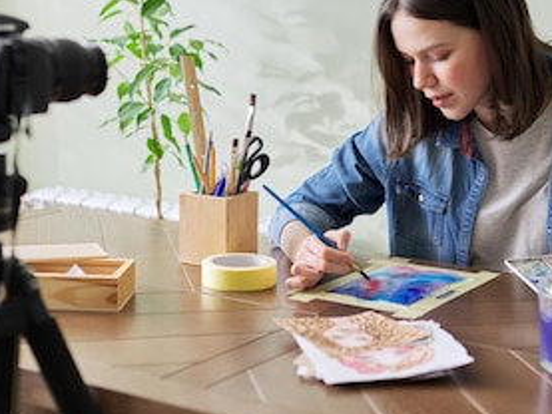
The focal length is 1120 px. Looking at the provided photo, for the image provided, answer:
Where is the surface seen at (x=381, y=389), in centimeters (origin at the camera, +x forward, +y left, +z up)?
(115, -11, -19)

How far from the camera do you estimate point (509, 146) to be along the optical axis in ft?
5.84

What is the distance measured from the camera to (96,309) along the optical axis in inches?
56.9

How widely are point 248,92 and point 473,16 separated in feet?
3.03

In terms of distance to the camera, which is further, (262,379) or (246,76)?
(246,76)

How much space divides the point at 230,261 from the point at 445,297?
31cm

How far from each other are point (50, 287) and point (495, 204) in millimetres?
723

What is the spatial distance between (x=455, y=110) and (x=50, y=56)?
2.41 feet

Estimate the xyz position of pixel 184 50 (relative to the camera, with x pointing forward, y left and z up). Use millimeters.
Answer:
(2374, 190, 328)

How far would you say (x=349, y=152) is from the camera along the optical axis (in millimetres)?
1862

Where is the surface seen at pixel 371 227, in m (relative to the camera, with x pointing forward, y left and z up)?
(2.39, -0.20, -0.04)

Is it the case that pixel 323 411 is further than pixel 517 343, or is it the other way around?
pixel 517 343

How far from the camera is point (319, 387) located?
1.16 m

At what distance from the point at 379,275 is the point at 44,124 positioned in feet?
4.81

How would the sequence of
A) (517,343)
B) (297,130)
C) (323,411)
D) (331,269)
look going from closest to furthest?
(323,411)
(517,343)
(331,269)
(297,130)

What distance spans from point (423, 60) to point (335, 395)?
68cm

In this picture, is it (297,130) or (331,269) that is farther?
(297,130)

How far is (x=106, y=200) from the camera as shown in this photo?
2696 millimetres

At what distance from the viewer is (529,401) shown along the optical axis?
111 centimetres

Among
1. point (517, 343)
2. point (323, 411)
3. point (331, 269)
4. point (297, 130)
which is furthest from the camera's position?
point (297, 130)

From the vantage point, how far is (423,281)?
156 cm

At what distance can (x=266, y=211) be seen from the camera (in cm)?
249

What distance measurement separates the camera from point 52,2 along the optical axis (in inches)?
109
